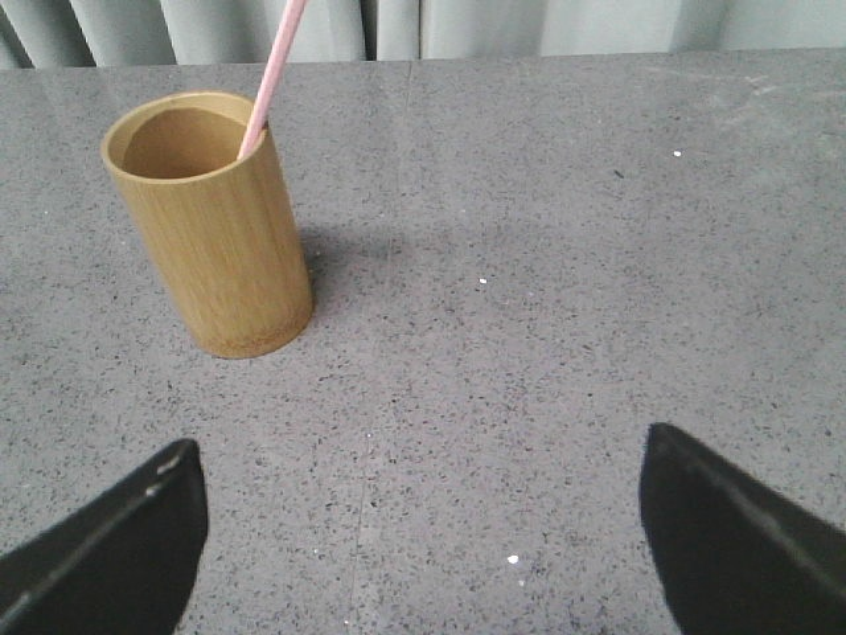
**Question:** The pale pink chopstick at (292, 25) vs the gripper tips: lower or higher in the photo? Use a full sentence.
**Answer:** In the photo, the pale pink chopstick at (292, 25) appears higher than the gripper tips.

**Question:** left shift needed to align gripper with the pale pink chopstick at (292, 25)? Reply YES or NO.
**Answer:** YES

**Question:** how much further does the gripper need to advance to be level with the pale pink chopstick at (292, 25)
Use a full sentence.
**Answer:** Ignoring sideways offset, the pale pink chopstick at (292, 25) is ahead of the fingertips along the approach axis by 0.205 metres.

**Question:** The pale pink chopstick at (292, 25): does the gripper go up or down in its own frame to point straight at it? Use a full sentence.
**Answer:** In the tool frame, pointing straight at the pale pink chopstick at (292, 25) requires the gripper to move up.

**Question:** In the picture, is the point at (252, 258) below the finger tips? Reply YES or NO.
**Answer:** NO.

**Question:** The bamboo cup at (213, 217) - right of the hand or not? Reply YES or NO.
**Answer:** NO

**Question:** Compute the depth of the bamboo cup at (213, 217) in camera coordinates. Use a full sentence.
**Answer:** From where the picture was taken, the bamboo cup at (213, 217) is about 0.305 metres away.

